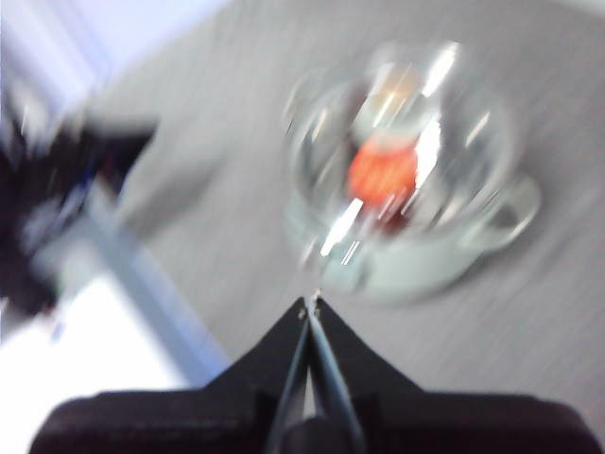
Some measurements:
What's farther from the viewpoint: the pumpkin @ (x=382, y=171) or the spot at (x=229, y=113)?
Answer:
The spot at (x=229, y=113).
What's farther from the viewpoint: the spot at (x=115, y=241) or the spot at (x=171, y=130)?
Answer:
The spot at (x=171, y=130).
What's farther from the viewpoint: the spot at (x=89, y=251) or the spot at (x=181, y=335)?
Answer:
The spot at (x=89, y=251).
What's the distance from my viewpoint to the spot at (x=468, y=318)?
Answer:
0.473 m.
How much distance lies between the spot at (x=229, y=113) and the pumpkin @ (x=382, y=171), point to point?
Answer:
0.351 m.
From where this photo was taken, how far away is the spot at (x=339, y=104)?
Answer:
0.505 m.
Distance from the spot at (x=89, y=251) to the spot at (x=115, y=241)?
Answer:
0.039 m.
